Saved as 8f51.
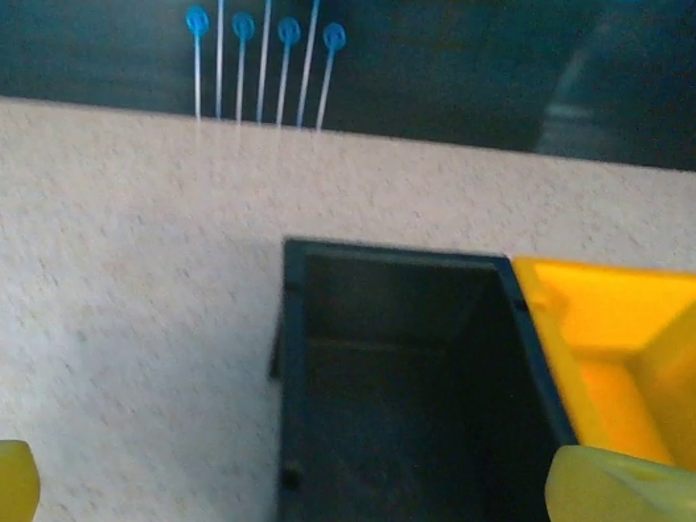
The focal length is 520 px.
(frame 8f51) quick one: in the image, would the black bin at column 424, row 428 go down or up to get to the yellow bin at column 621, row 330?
Up.

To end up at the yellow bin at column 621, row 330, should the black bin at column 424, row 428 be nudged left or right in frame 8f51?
Right.

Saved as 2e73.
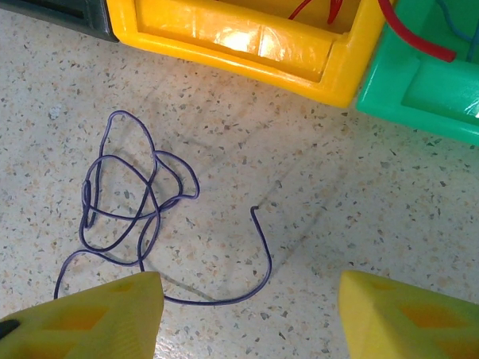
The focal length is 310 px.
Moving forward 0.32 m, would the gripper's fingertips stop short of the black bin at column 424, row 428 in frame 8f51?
Nope.

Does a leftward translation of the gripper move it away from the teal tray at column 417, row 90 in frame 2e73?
Yep.

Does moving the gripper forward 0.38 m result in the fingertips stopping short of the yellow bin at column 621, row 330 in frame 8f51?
Nope.

